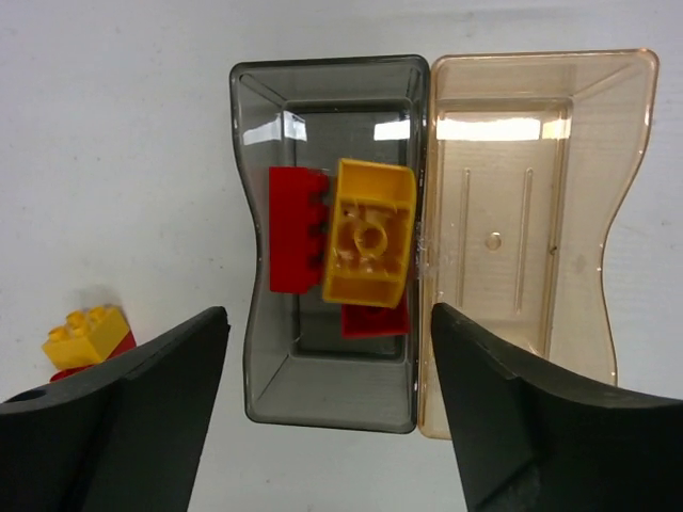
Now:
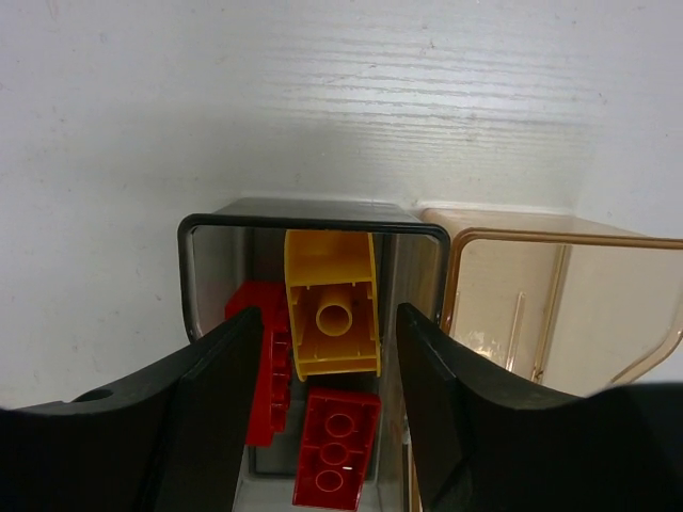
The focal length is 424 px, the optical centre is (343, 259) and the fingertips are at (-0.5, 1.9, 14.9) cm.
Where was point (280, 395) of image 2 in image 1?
[315, 243]
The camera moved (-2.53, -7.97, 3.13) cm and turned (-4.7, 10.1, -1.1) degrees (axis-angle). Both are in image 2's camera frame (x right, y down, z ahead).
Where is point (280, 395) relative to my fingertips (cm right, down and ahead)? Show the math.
In image 1: (315, 243)
Lens distortion: small
With the camera's turn undone = (315, 243) rotated by (4.7, -10.1, 1.1) degrees = (238, 206)
Shift in y = 206 - 395 = -189 px
Pixels from centre = 206 - 259 = -53 px
Depth = (focal length * move down - pixels from centre * move ahead) / shift = (424 * (-7.97) - (-53) * 3.13) / (-189) = (-3379.28 - (-165.89)) / (-189) = -3213.39 / (-189) = 17.0 cm
Right of the camera = (x - centre x) * depth / focal length = (280 - 343) * 17.0 / 424 = -2.5 cm
Down from the camera = (y - centre y) * depth / focal length = (395 - 259) * 17.0 / 424 = 5.5 cm
Offset = (right, down, depth) - fingertips = (-2.5, 5.5, 17.0) - (-0.5, 1.9, 14.9) = (-2.0, 3.6, 2.1) cm
Would closing now pinch that exact spot? no
